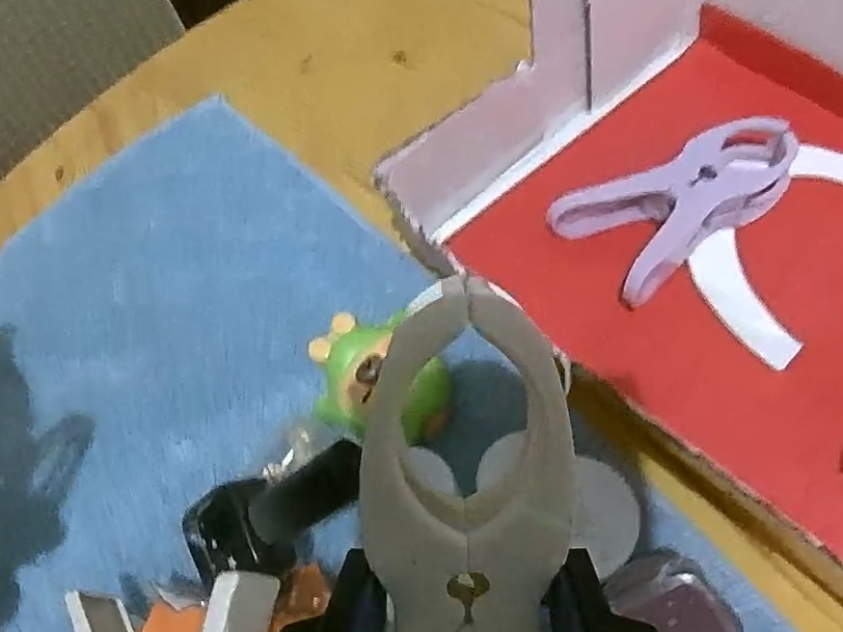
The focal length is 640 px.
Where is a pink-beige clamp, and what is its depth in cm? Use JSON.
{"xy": [464, 570], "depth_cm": 11.0}
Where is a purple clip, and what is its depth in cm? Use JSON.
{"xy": [724, 182], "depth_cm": 21.8}
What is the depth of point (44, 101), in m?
1.027
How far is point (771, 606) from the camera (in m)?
0.177
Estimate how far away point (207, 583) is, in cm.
19.6
